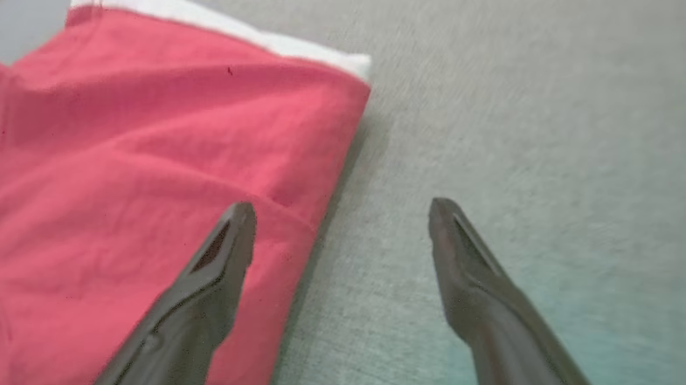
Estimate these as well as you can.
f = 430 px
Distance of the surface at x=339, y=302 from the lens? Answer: 6.0 inches
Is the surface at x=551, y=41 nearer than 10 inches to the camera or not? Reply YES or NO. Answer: YES
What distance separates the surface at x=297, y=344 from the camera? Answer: 5.9 inches
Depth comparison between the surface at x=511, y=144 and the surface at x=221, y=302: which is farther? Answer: The surface at x=511, y=144
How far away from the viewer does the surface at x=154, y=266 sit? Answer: 5.3 inches
